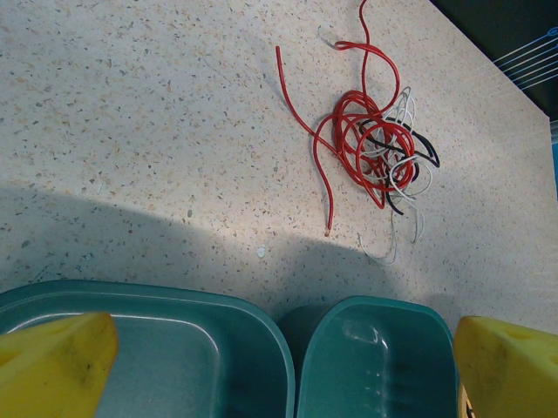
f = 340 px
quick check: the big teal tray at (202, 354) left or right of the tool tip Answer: Pretty sure it's left.
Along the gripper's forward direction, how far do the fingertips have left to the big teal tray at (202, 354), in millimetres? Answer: I'd say 86 mm.
